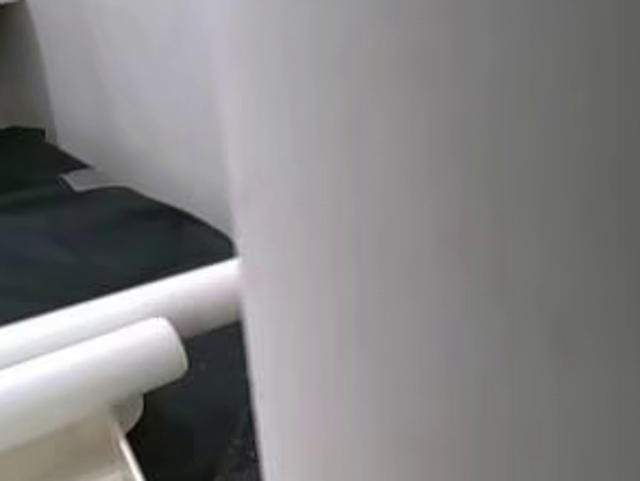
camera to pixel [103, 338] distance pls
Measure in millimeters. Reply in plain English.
I'd say 288 mm.

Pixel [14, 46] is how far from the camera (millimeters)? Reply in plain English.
Estimated at 895 mm.

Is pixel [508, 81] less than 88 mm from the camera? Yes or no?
Yes.

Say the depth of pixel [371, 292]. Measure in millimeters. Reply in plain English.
Roughly 49 mm.

